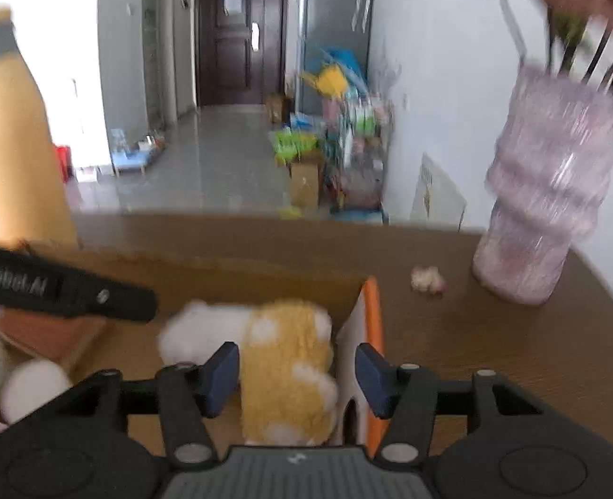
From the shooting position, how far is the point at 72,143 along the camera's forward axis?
2.29m

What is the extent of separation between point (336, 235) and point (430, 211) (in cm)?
86.1

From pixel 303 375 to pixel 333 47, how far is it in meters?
2.79

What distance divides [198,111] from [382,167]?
10.548 ft

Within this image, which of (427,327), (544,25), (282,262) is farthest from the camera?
(544,25)

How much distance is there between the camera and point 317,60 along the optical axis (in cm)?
245.1

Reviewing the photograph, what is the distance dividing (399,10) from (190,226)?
5.982 feet

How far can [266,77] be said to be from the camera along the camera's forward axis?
4.07m

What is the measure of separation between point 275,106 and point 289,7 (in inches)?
55.94

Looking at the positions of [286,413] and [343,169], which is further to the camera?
[343,169]

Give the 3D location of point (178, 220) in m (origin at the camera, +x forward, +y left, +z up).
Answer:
(0.433, 0.164, 0.038)

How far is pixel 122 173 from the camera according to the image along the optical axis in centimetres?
256.7

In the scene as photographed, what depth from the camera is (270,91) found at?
13.706 feet

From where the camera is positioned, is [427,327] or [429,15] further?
[429,15]

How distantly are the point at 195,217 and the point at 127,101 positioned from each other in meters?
2.83

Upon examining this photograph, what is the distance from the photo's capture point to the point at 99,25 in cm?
183.1

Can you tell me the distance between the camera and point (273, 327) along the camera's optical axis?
21.5cm

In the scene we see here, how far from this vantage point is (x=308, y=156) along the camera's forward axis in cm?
208.3

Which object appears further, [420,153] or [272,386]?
[420,153]

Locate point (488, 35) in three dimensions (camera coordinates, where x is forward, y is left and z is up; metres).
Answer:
(0.749, -0.506, 0.599)

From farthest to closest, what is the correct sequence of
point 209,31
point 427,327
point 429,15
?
point 209,31 → point 429,15 → point 427,327

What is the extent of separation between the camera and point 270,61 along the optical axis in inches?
155.80

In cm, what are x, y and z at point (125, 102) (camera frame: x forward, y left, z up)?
(252.9, 152.3, 126.9)
